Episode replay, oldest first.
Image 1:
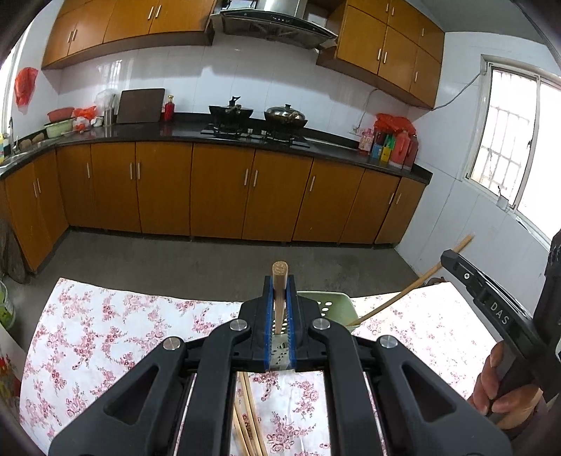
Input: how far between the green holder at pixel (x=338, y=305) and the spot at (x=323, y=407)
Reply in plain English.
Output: Estimated: 0.18 m.
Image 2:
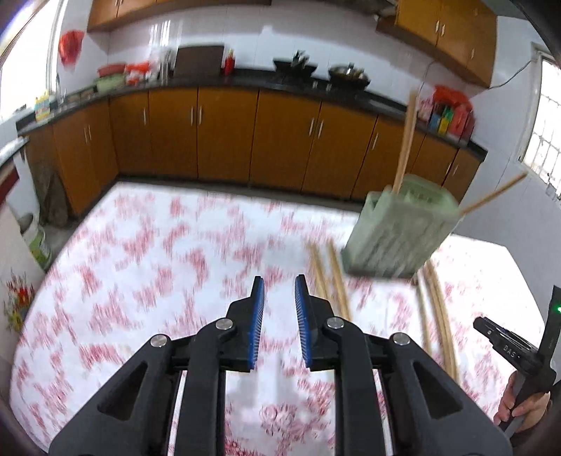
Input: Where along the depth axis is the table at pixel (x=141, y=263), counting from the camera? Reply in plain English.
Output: Approximately 0.24 m.
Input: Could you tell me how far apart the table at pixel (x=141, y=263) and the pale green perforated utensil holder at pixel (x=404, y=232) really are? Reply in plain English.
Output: About 0.34 m.
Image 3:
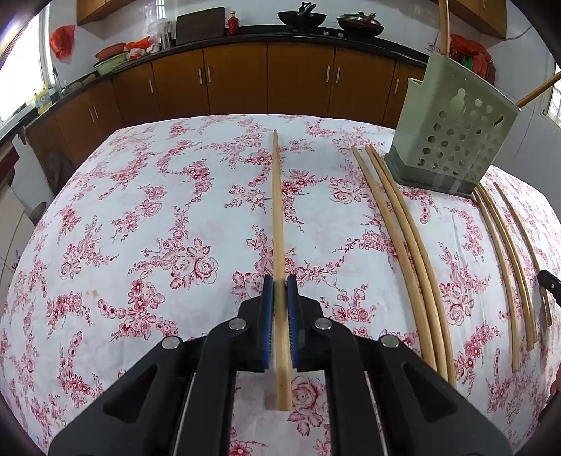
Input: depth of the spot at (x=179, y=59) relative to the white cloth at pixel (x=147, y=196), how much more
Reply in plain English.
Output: That's about 0.72 m.
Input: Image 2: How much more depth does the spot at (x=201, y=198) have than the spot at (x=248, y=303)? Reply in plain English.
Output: Just about 0.27 m.
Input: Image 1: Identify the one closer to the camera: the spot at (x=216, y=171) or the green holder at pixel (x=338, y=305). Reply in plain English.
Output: The closer one is the green holder at pixel (x=338, y=305).
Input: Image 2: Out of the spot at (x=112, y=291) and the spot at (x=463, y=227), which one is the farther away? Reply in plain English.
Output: Farther: the spot at (x=463, y=227)
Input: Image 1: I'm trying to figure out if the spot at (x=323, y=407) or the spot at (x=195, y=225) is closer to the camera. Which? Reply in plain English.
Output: That would be the spot at (x=323, y=407).
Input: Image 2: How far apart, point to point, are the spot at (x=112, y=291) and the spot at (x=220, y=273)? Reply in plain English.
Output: They're about 0.15 m apart.
